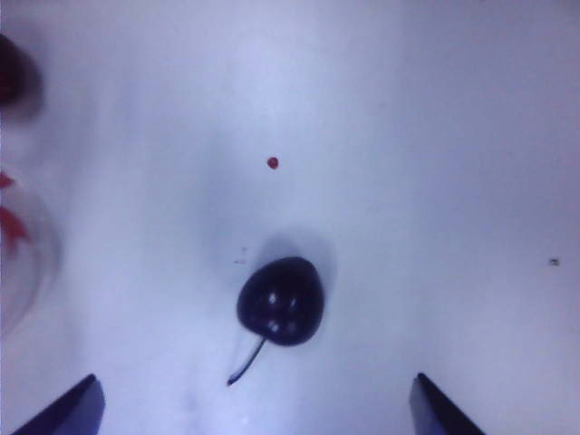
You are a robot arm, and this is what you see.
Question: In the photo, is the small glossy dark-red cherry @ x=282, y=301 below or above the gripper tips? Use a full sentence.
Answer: In the photo, the small glossy dark-red cherry @ x=282, y=301 is above the gripper tips.

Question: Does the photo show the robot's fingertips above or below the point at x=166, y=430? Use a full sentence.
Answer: The robot's fingertips appear above the point at x=166, y=430 in the photo.

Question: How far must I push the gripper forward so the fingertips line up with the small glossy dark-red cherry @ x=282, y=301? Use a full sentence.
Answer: To be level with the small glossy dark-red cherry @ x=282, y=301, the gripper must still advance 4.0 centimetres.

